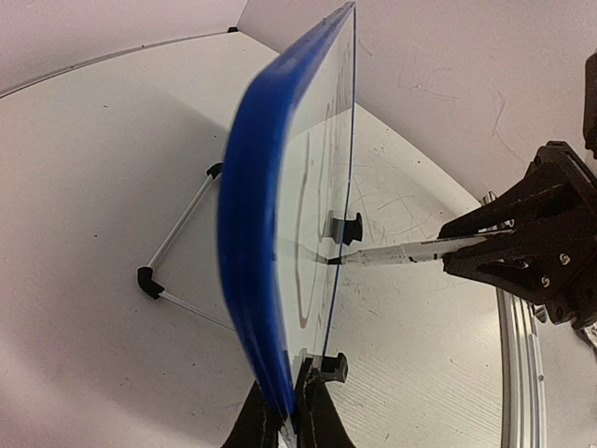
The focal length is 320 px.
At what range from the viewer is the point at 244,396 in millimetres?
198

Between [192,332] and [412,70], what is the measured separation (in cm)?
64.1

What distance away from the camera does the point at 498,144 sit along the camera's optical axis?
588mm

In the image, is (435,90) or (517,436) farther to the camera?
(435,90)

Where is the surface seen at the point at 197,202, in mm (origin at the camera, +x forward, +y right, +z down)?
(290, -88, -15)

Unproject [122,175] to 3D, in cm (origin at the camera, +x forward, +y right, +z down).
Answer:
(26.7, -15.7, -3.9)

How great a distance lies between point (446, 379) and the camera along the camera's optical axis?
283 millimetres

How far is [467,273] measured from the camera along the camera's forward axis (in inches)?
5.51

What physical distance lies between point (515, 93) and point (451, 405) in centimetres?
60.6

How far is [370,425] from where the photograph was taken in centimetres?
21.9

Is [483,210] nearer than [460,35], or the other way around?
[483,210]

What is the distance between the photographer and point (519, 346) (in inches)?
14.29

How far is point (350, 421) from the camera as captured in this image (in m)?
0.215

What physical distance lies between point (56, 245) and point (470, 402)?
1.411 feet

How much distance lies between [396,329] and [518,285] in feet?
0.591

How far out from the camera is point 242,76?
0.506 metres

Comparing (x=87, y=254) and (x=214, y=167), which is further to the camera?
(x=214, y=167)

